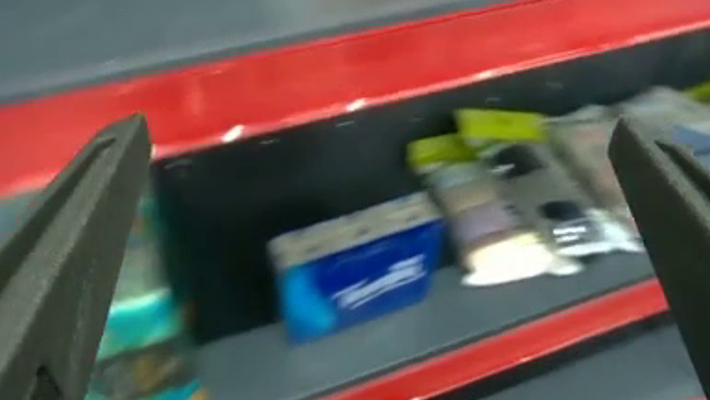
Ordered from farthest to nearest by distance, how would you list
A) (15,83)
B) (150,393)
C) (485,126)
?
(485,126) > (150,393) > (15,83)

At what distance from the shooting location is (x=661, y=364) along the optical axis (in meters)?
1.066

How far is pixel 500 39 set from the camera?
32.4 cm

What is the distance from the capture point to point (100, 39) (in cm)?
30.0

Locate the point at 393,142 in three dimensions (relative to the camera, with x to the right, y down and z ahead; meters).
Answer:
(0.050, -0.075, 0.812)

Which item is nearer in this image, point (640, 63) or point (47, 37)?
point (47, 37)

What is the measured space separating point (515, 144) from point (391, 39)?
1.661 feet

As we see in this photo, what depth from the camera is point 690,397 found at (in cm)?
102.8

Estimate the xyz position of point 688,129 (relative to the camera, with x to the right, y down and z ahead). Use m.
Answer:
(0.440, -0.093, 0.811)

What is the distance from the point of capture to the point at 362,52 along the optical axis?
0.997 feet

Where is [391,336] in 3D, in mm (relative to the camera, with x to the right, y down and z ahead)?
(37, 144, 650)

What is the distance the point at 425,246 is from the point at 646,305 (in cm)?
30.4

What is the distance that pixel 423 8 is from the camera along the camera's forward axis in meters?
0.303

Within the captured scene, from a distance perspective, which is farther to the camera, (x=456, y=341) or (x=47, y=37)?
(x=456, y=341)

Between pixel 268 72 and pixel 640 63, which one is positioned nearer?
pixel 268 72

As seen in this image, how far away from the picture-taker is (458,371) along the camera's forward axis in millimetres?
651

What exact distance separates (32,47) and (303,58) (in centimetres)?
13.9

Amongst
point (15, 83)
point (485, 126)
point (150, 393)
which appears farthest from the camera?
point (485, 126)

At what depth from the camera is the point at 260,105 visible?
0.303 m

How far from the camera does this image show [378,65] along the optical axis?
0.310m

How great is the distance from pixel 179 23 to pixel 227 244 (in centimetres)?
44.4

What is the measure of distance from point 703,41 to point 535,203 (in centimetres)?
41.1

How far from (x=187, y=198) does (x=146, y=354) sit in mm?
263
